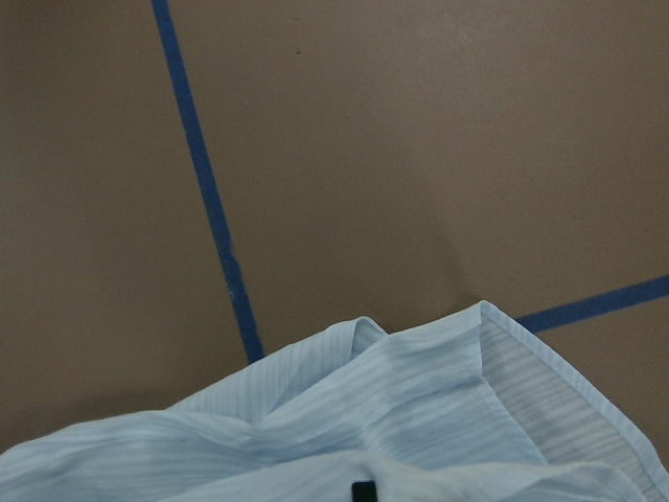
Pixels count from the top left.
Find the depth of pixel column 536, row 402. about 9.6 inches
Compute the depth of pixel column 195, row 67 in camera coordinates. about 11.5 inches
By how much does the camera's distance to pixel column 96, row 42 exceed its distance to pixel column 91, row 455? about 1.8 inches
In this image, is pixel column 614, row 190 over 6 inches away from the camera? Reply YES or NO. YES
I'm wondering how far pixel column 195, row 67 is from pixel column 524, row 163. about 7.8 inches
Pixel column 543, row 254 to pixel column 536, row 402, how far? about 2.9 inches
